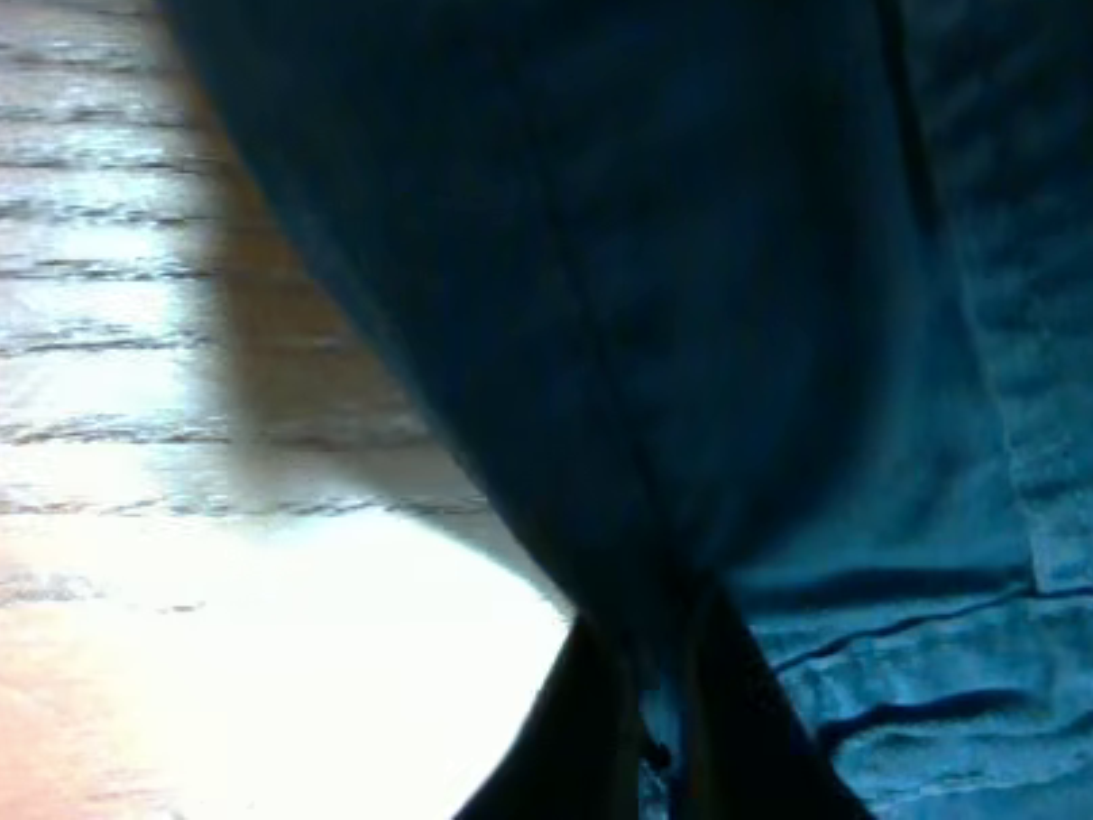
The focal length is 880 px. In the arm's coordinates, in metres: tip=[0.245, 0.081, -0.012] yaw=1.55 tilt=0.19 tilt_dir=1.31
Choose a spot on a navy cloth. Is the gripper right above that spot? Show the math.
Navy cloth: pixel (896, 198)
Going straight down, the gripper lands at: (639, 602)
Gap right in the picture ≈ 0.027 m
Gap up in the picture ≈ 0.047 m
Picture right, in the arm's axes = (cos(yaw), sin(yaw)) = (cos(1.55), sin(1.55)) = (0.021, 1.000)
Picture up, in the arm's axes = (-sin(yaw), cos(yaw)) = (-1.000, 0.021)
Move = gap right * picture right + gap up * picture up = 0.027 * (0.021, 1.000) + 0.047 * (-1.000, 0.021) = (-0.046, 0.028) m
New position = tip + move = (0.245, 0.081) + (-0.046, 0.028) = (0.199, 0.109) m
Length of the move = sqrt((-0.046)^2 + 0.028^2) = 0.054 m
Lined up (within 0.02 m)? 0.054 >= 0.02, so no
